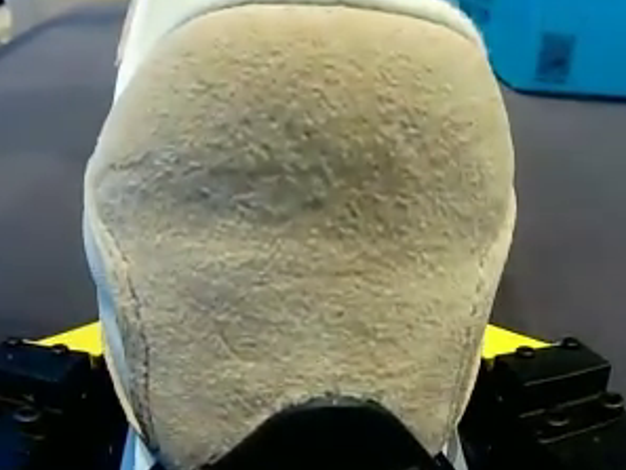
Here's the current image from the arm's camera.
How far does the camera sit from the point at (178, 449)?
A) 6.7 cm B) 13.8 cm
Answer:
A)
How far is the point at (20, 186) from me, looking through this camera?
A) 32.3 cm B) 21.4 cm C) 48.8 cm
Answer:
B)
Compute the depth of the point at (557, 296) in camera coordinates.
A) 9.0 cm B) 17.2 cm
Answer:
B)
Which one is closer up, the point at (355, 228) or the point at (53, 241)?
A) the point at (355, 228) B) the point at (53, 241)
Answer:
A)
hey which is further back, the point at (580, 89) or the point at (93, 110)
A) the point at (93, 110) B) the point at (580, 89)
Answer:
B)
